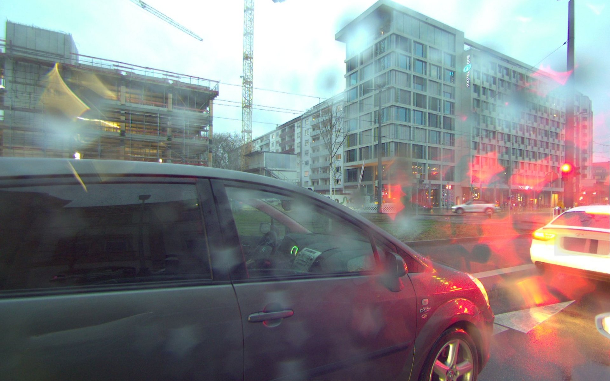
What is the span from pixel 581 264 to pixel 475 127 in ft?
227

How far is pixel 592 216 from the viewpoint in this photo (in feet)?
16.6

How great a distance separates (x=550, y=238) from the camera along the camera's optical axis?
5.44 meters

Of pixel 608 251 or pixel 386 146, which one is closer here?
pixel 608 251

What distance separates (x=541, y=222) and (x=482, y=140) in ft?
226

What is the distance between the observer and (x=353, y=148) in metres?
63.9

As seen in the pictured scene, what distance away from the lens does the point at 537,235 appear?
564 centimetres

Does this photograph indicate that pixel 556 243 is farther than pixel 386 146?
No

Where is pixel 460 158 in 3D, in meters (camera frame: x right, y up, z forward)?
(31.49, 6.75, 64.43)

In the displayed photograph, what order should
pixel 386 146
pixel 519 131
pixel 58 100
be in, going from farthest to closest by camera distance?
pixel 519 131 → pixel 386 146 → pixel 58 100

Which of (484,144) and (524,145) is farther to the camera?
(524,145)

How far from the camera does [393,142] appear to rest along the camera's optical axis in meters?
55.7

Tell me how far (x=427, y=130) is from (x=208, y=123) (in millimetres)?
40365

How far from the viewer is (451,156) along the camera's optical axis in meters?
63.6

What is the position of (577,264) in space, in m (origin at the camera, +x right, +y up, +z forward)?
(4.37, -1.11, 5.05)

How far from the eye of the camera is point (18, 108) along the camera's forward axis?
34011 millimetres

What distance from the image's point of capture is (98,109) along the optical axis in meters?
37.0

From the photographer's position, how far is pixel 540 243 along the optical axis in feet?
18.3

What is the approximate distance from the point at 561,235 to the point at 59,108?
4585 centimetres

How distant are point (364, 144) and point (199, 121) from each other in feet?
102

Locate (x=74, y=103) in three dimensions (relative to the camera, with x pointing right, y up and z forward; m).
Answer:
(-26.05, 9.68, 35.00)

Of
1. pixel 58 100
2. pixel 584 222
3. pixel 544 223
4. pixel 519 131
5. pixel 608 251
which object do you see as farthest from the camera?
pixel 519 131

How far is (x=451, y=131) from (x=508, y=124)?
678 inches
